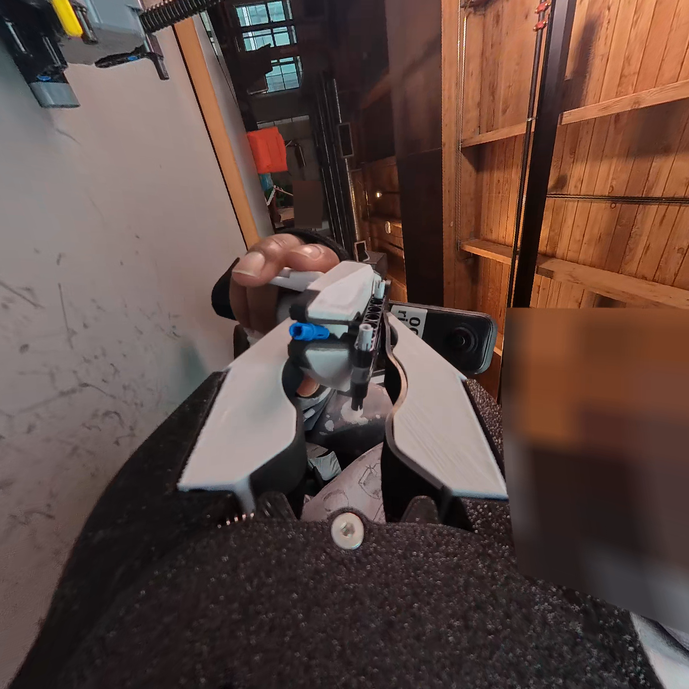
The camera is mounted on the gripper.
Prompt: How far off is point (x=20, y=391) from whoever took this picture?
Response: 9cm

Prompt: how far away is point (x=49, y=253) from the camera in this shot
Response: 11cm

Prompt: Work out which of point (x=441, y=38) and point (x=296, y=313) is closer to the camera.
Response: Point (x=296, y=313)

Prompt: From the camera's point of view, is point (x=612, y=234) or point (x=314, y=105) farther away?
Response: Point (x=314, y=105)

